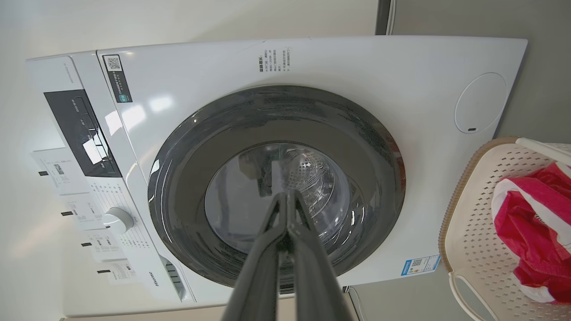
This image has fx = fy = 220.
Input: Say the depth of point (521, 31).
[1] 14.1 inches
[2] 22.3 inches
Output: 1
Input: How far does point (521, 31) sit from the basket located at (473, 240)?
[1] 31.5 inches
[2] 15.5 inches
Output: 2
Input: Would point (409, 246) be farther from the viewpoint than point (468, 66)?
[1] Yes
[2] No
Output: 1
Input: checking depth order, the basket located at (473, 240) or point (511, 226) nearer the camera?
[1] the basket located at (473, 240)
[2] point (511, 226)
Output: 2
